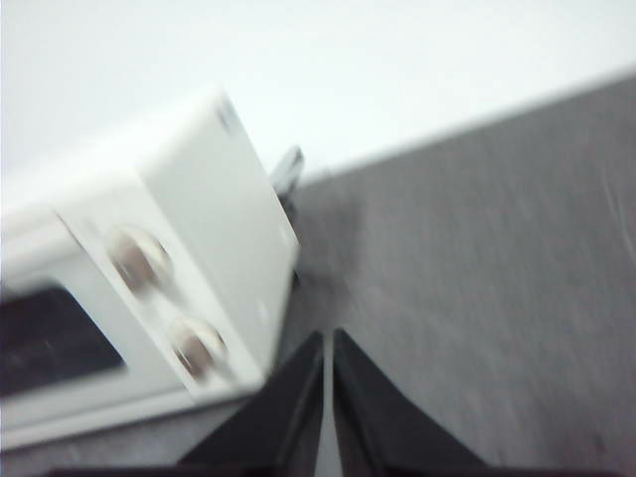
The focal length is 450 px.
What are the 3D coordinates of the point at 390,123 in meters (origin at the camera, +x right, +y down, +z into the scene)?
(0.100, -0.178, 0.702)

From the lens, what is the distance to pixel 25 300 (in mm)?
318

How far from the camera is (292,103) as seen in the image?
2.278ft

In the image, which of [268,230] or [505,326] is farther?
[268,230]

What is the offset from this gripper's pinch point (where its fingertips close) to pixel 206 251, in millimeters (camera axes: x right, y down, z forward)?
(-82, -19, 181)

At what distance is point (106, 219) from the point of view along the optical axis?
276mm

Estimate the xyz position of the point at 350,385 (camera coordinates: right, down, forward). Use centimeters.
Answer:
(0.5, 3.0, 9.1)

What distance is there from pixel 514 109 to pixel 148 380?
24.32 inches

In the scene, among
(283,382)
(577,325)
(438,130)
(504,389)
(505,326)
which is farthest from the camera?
(438,130)

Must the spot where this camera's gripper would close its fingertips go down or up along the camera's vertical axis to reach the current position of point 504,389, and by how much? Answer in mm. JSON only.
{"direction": "down", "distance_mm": 69}

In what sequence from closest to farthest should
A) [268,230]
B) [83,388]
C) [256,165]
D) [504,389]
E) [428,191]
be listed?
1. [504,389]
2. [83,388]
3. [268,230]
4. [256,165]
5. [428,191]

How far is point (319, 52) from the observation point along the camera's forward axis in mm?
656

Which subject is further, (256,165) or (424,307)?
(256,165)

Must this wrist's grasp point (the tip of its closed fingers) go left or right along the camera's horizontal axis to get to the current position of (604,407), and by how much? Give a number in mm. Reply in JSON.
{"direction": "right", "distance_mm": 159}

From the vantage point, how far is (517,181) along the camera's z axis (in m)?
0.511

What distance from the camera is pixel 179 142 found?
0.313m

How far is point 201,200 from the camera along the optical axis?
31.7cm

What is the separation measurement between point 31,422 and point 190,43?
52.4cm

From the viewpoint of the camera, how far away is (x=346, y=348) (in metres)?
0.107

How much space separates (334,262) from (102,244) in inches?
10.54

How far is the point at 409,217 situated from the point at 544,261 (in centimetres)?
17.9

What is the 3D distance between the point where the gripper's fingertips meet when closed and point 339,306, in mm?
311

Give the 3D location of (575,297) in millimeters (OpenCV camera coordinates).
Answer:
(186, 45, 335)

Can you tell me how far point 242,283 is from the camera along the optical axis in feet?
1.125

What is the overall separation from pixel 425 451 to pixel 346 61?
0.660 meters

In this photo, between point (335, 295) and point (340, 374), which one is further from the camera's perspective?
point (335, 295)

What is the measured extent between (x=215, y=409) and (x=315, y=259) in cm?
20.9
